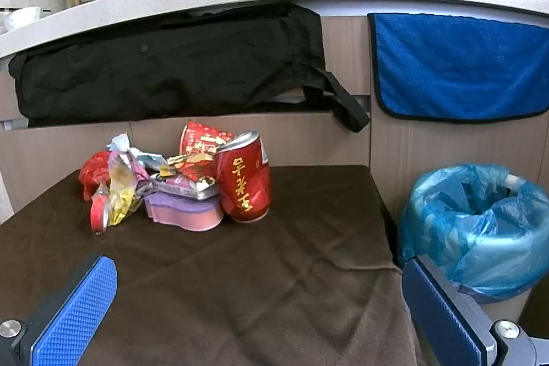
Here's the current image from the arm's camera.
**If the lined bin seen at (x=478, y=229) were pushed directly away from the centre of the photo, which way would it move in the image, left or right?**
Right

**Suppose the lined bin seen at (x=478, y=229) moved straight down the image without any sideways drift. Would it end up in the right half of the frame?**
Yes

